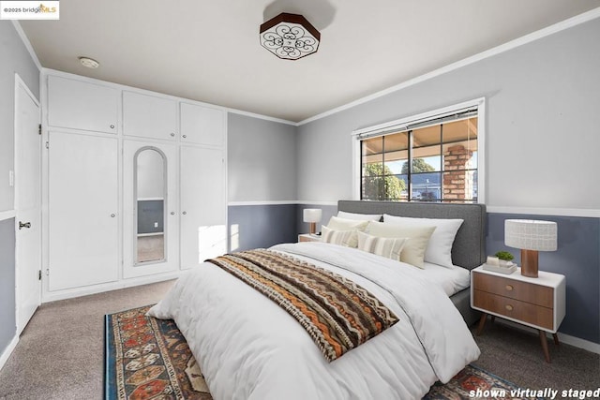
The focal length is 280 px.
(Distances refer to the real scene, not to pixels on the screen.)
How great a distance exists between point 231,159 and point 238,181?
365mm

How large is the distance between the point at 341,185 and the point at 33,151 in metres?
3.64

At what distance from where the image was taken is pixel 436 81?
3115mm

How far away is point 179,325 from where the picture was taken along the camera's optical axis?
224 cm

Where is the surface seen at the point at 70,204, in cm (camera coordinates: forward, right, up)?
(325, -264, -5)

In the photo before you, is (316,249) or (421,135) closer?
(316,249)

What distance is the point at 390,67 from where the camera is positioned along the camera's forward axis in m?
3.03

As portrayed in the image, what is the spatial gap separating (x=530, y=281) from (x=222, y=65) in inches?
133

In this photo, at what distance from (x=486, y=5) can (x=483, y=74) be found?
836 millimetres

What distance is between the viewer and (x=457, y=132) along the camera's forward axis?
3104 mm

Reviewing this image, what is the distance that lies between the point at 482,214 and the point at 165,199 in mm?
3757

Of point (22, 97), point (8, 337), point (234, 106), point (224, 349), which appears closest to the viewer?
point (224, 349)

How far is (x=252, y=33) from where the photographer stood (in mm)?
2438

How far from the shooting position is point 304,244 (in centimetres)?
284

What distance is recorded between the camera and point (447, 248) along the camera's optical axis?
2.62 metres

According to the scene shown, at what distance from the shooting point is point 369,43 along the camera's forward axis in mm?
2557

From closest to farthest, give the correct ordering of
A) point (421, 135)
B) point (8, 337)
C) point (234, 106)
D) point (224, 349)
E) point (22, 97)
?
point (224, 349) → point (8, 337) → point (22, 97) → point (421, 135) → point (234, 106)

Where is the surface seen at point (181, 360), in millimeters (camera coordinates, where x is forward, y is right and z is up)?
(1984, -832, -1125)

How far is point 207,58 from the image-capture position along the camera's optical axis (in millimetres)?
2865

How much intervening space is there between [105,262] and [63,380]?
6.27 feet

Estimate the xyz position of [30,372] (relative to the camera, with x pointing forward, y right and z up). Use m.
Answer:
(1.90, -1.82, -1.16)

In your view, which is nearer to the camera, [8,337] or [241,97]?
[8,337]
